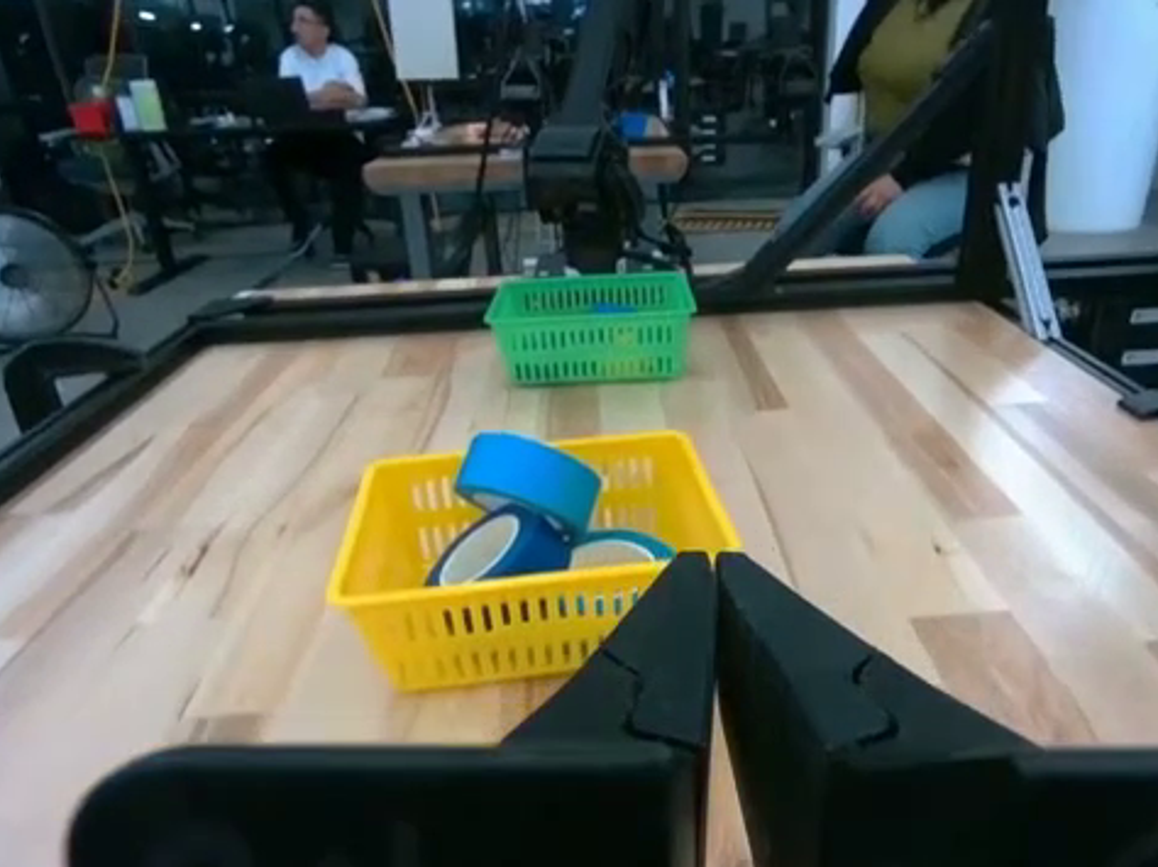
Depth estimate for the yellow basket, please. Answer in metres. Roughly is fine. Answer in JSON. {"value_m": 0.30}
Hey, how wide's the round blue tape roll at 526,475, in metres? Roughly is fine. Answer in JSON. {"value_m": 0.03}
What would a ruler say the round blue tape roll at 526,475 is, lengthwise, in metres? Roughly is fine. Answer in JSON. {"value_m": 0.06}
